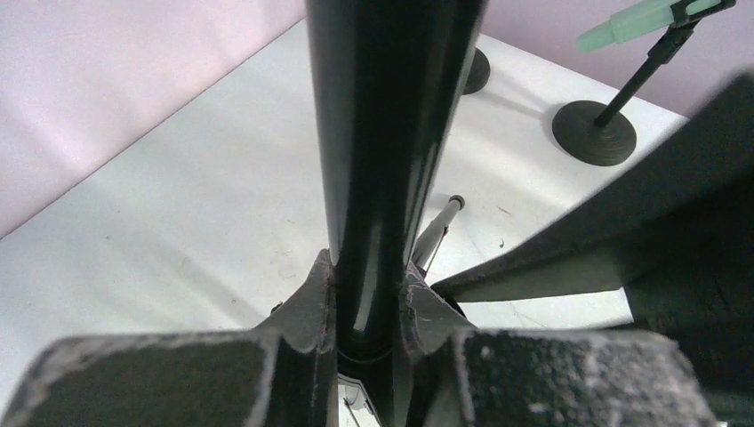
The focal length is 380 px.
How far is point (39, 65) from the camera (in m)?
0.36
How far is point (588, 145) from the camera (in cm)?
50.9
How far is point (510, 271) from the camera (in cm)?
13.4
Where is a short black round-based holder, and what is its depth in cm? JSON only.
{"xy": [600, 146], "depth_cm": 50.7}
